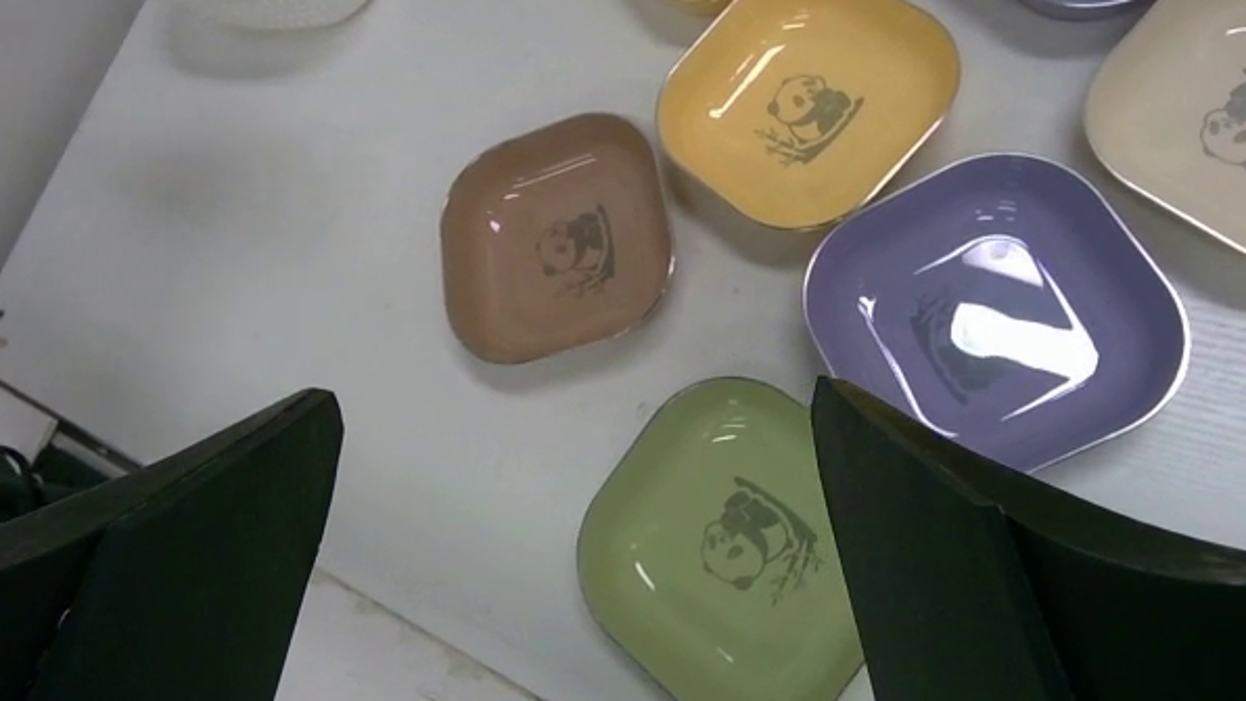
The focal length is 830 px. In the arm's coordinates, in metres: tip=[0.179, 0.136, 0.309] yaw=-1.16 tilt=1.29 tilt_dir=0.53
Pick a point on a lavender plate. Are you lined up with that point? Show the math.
Lavender plate: at (987, 298)
Going straight down, the gripper lands at: (828, 548)
Offset right in the image ≈ 0.089 m
Offset up in the image ≈ 0.112 m
Image right, in the arm's axes = (cos(yaw), sin(yaw)) = (cos(-1.16), sin(-1.16)) = (0.399, -0.917)
Image up, in the arm's axes = (-sin(yaw), cos(yaw)) = (0.917, 0.399)
Move = offset right · image right + offset up · image up = 0.089 · (0.399, -0.917) + 0.112 · (0.917, 0.399) = (0.138, -0.037) m
Target = tip + move = (0.179, 0.136) + (0.138, -0.037) = (0.317, 0.099) m
Distance to move = √(0.138² + (-0.037)²) = 0.143 m
Lined up (within 0.02 m)? 0.143 ≥ 0.02, so no
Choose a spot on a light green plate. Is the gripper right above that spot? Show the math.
Light green plate: at (709, 570)
Going straight down, the gripper lands at: (828, 548)
Offset right in the image ≈ -0.058 m
Offset up in the image ≈ -0.008 m
Image right, in the arm's axes = (cos(yaw), sin(yaw)) = (cos(-1.16), sin(-1.16)) = (0.399, -0.917)
Image up, in the arm's axes = (-sin(yaw), cos(yaw)) = (0.917, 0.399)
Move = offset right · image right + offset up · image up = -0.058 · (0.399, -0.917) + (-0.008) · (0.917, 0.399) = (-0.030, 0.050) m
Target = tip + move = (0.179, 0.136) + (-0.030, 0.050) = (0.149, 0.186) m
Distance to move = √((-0.030)² + 0.050²) = 0.058 m
Lined up (within 0.02 m)? 0.058 ≥ 0.02, so no
